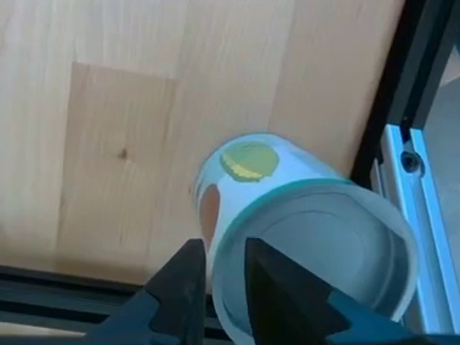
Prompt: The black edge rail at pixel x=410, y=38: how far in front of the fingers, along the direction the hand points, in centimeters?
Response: 10.4 centimeters from the fingertips.

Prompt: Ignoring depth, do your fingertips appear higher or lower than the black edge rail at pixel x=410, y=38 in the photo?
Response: In the photo, the fingertips appear lower than the black edge rail at pixel x=410, y=38.

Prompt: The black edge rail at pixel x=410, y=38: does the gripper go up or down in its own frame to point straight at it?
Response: You'd move up.

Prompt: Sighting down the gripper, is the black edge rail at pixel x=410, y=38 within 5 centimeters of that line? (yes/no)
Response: No

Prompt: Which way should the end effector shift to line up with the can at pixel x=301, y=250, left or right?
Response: Confirmed: right.

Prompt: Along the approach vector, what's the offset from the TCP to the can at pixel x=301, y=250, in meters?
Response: Estimated 0.019 meters.

